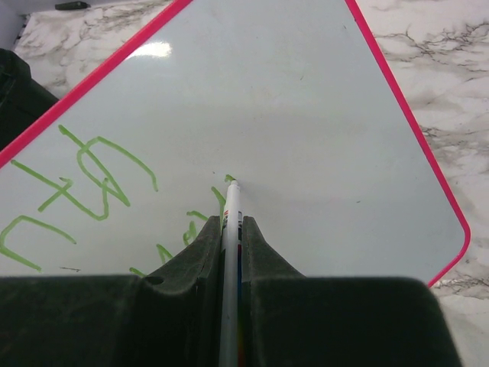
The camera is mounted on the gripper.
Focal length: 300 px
Relative to my fingertips, how far to the side is the whiteboard seen at x=273, y=95?
=> Right: 0.9 inches
How much approach distance remains between the fingertips and the whiteboard seen at x=273, y=95?
=> Around 3.0 inches
What is the distance between the camera and the white marker seen at x=228, y=351?
=> Around 3.1 inches
